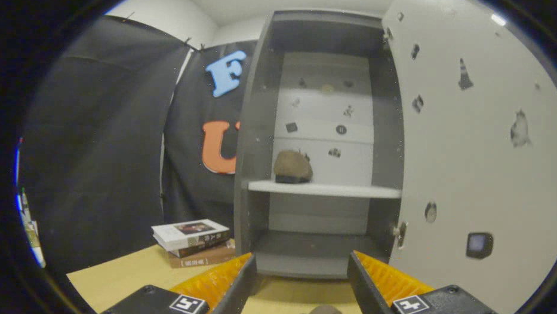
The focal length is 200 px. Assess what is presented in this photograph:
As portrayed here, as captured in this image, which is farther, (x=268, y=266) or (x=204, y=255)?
(x=204, y=255)

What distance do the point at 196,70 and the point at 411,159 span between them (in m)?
1.273

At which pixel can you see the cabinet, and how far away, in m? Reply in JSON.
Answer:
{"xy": [323, 142], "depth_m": 0.644}

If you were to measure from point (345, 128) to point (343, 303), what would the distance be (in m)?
0.622

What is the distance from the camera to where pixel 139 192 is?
82.7 cm

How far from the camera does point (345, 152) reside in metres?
0.627

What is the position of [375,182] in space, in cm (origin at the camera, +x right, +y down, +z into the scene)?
(30.6, 8.4, 56.4)

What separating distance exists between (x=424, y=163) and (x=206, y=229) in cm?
67.6

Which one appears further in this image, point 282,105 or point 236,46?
point 236,46

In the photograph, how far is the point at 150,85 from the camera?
0.880 metres

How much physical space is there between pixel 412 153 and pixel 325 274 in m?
0.358

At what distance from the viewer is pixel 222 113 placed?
960 mm

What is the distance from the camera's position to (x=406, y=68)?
13.15 inches

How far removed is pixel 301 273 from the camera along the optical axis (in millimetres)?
361

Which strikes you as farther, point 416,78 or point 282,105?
point 282,105

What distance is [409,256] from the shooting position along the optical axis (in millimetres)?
257

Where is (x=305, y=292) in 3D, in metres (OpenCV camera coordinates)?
(0.066, 0.418, 0.405)

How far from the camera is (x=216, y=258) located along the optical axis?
21.67 inches
